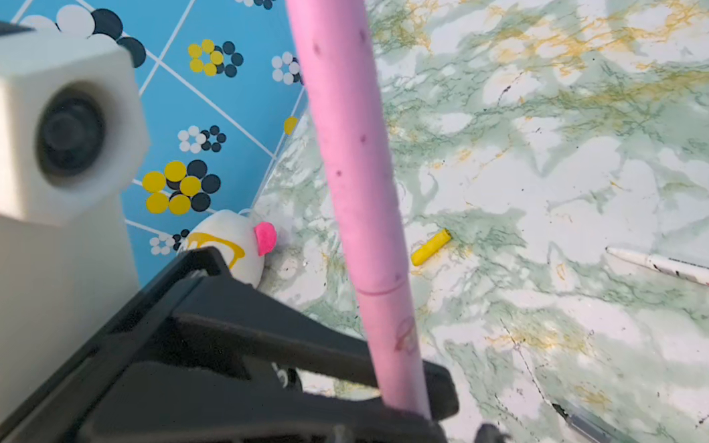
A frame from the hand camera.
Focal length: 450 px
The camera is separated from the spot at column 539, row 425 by 30cm.
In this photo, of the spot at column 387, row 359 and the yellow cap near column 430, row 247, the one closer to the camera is the spot at column 387, row 359.
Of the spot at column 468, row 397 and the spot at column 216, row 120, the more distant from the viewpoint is the spot at column 216, row 120.
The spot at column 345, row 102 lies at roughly 7cm from the camera.
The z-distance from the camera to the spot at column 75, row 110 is 10cm.
